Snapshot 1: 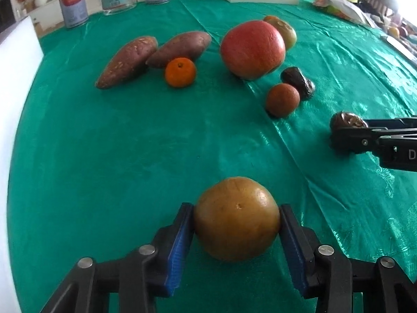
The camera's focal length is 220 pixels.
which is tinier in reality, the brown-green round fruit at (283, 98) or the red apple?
The brown-green round fruit.
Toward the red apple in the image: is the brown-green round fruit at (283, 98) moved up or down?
Up.
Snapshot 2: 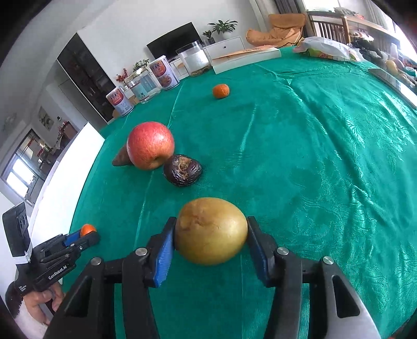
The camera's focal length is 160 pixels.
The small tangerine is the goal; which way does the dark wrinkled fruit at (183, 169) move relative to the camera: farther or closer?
Farther.
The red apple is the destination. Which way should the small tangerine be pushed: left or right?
Left.
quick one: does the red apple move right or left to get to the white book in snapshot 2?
Right.
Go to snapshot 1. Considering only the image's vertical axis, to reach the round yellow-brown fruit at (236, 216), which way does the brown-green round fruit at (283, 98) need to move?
Down.
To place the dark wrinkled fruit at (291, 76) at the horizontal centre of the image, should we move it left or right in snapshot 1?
Left.
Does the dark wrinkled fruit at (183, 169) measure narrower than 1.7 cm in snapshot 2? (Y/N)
N.
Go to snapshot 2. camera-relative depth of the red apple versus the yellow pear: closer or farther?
Farther.
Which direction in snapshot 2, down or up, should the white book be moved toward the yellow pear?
Down.
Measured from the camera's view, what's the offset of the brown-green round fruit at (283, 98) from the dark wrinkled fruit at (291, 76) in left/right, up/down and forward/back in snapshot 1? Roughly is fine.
Left 1 cm, down 3 cm and back 2 cm.
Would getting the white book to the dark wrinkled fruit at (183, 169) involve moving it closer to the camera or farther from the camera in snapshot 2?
Closer.
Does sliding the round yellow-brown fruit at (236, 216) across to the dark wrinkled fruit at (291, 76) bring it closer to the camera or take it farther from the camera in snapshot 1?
Farther.
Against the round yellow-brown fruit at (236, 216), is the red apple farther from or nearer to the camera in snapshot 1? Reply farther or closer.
Farther.
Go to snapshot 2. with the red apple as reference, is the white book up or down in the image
Up.
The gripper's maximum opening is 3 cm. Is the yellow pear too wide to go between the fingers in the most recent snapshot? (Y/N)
Y.
